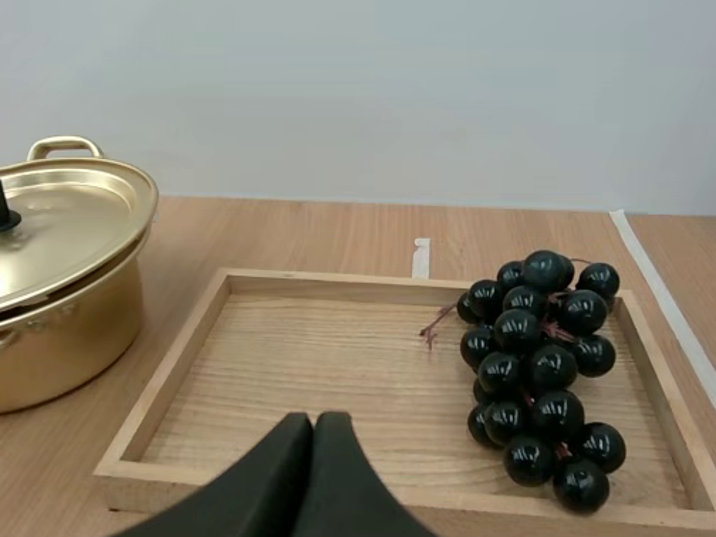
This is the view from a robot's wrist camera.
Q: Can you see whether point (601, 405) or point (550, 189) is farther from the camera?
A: point (550, 189)
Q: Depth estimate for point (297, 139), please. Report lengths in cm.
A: 46.1 centimeters
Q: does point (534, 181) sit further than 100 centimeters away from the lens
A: no
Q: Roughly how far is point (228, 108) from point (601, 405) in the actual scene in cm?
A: 35.4 centimeters
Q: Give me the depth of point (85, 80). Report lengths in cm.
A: 45.6 centimeters
